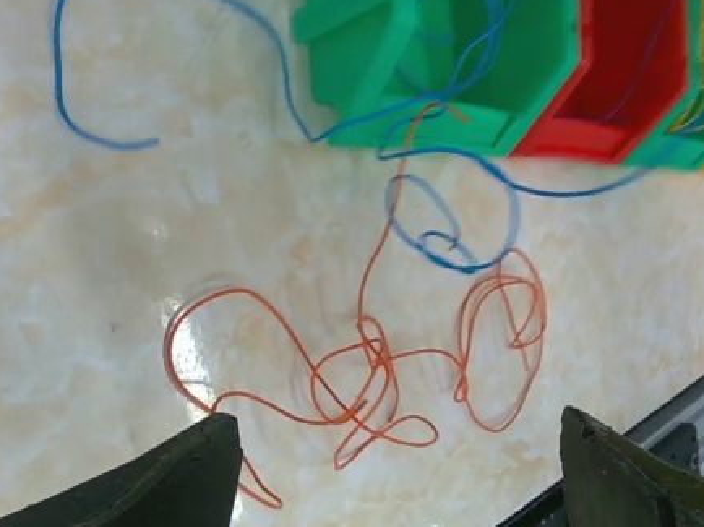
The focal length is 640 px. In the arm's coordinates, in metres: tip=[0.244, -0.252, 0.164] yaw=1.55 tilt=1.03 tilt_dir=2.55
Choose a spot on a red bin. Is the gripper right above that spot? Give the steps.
Red bin: at (631, 81)
Spot straight below the gripper: (152, 376)
Offset right in the picture ≈ 0.298 m
Offset up in the picture ≈ 0.175 m
Picture right, in the arm's axes = (cos(yaw), sin(yaw)) = (cos(1.55), sin(1.55)) = (0.021, 1.000)
Picture up, in the arm's axes = (-sin(yaw), cos(yaw)) = (-1.000, 0.021)
Move = offset right × picture right + offset up × picture up = 0.298 × (0.021, 1.000) + 0.175 × (-1.000, 0.021) = (-0.169, 0.302) m
Goal = tip + move = (0.244, -0.252) + (-0.169, 0.302) = (0.075, 0.050) m
Distance to move = √((-0.169)² + 0.302²) = 0.346 m
Lined up (within 0.02 m)? 0.346 ≥ 0.02, so no
